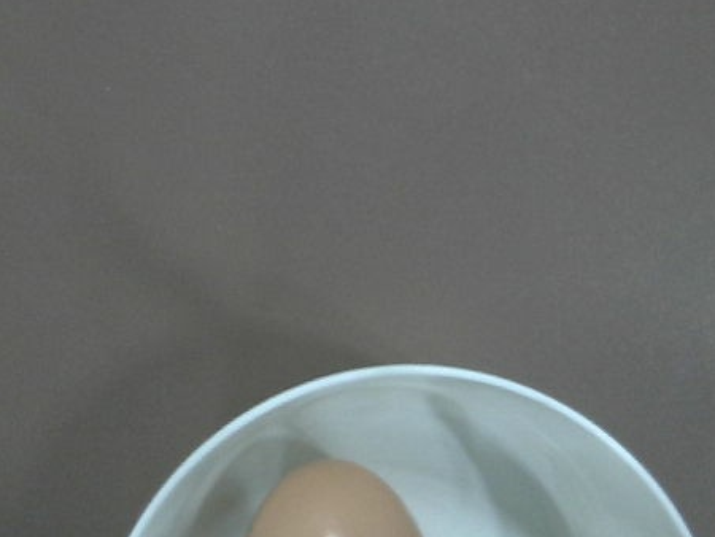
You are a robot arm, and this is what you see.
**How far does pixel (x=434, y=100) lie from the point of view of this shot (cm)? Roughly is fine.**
about 18 centimetres

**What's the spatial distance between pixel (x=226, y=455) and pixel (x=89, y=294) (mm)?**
about 54 millimetres

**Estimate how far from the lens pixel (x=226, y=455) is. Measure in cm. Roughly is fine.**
about 16 centimetres

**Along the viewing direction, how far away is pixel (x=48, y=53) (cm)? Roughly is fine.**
about 18 centimetres

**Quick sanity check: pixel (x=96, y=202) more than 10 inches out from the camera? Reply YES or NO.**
NO

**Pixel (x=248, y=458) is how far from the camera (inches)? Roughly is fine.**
about 7 inches

